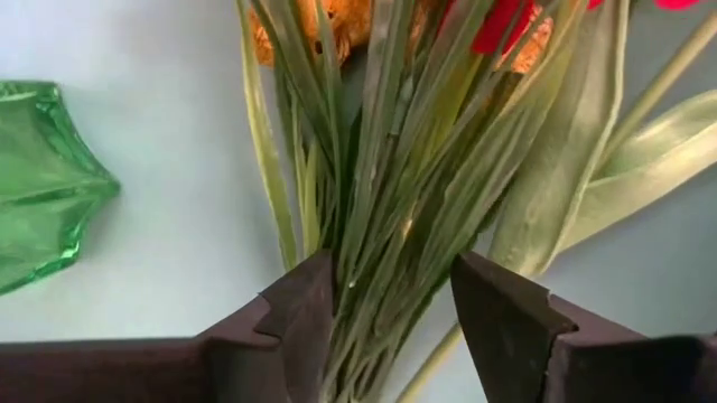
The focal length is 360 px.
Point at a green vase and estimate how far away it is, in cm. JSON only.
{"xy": [45, 190], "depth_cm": 10.7}
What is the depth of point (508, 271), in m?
0.087
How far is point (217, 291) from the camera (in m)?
0.128
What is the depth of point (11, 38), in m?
0.104
